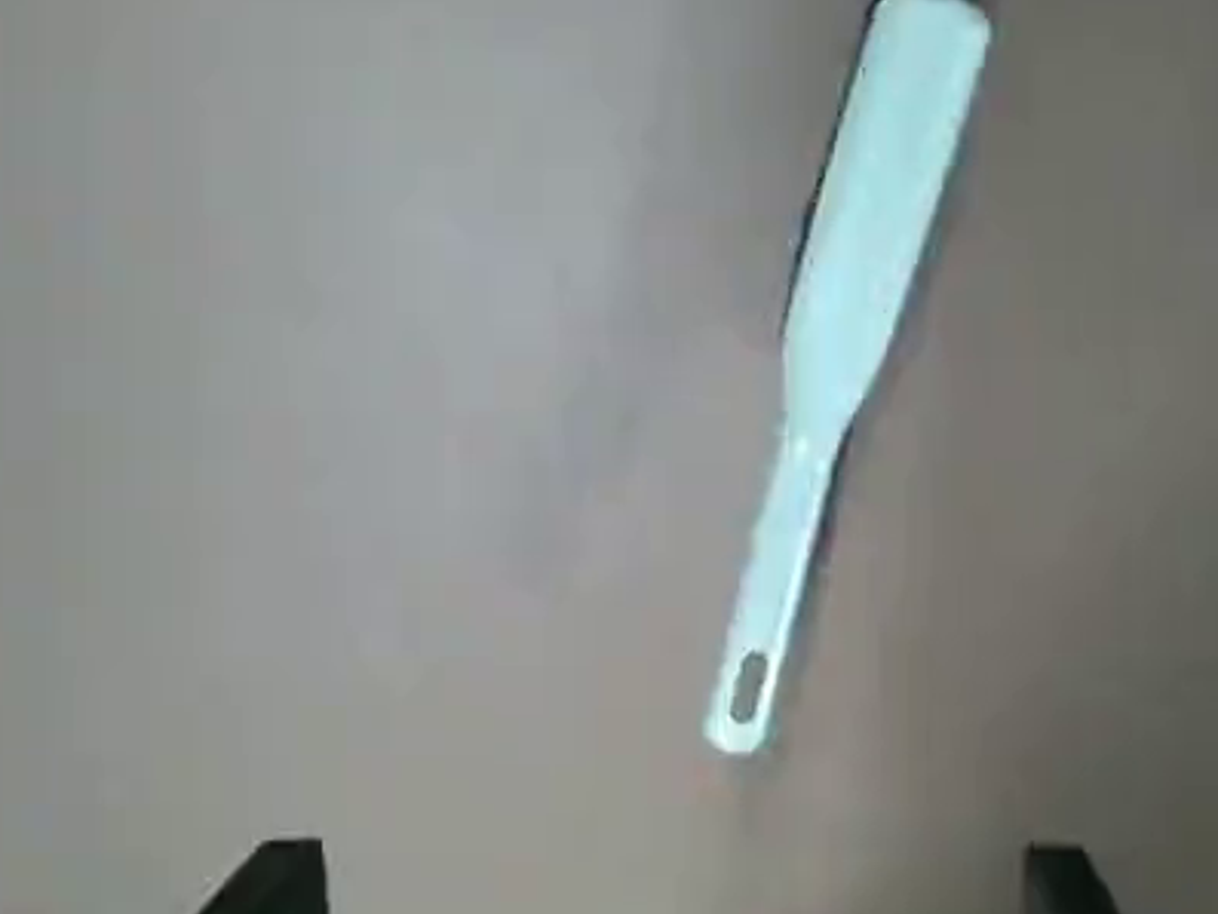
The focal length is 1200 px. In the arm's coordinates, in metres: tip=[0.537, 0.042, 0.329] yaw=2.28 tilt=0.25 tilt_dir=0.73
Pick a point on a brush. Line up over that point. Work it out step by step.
Brush: at (829, 338)
Where the gripper would land: (732, 291)
Error right in the image ≈ 0.036 m
Error up in the image ≈ -0.007 m
Image right, in the arm's axes = (cos(yaw), sin(yaw)) = (cos(2.28), sin(2.28)) = (-0.651, 0.759)
Image up, in the arm's axes = (-sin(yaw), cos(yaw)) = (-0.759, -0.651)
Move = error right · image right + error up · image up = 0.036 · (-0.651, 0.759) + (-0.007) · (-0.759, -0.651) = (-0.018, 0.032) m
Target = tip + move = (0.537, 0.042) + (-0.018, 0.032) = (0.519, 0.074) m
Distance to move = √((-0.018)² + 0.032²) = 0.037 m
Lined up already (within 0.02 m)? 0.037 ≥ 0.02, so no
